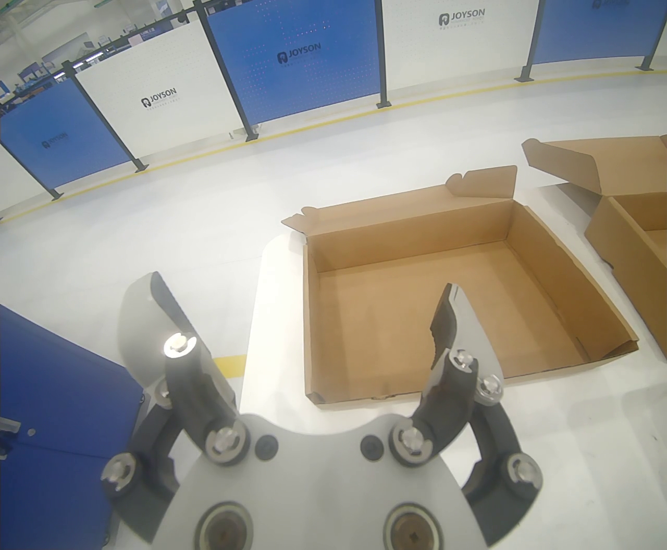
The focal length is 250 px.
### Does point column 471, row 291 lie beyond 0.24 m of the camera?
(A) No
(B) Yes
(B) Yes

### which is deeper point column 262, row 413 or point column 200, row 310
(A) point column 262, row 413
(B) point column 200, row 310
(B) point column 200, row 310

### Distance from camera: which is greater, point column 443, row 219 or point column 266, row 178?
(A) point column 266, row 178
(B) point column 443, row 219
(A) point column 266, row 178

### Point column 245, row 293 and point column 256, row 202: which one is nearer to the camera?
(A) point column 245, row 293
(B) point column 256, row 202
(A) point column 245, row 293

